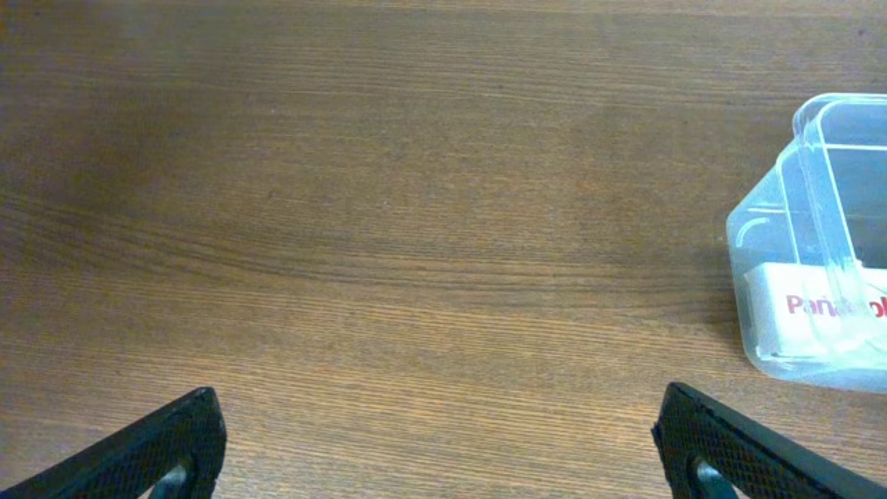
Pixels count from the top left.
Sideways, where's the container at (814,327) compared to the fingertips?
(A) right 20.3 cm (B) left 20.3 cm
A
Report the distance the container at (814,327) lies ahead of the fingertips along the gripper's heading.
(A) 8.3 cm (B) 20.5 cm (C) 13.0 cm (D) 32.2 cm
C
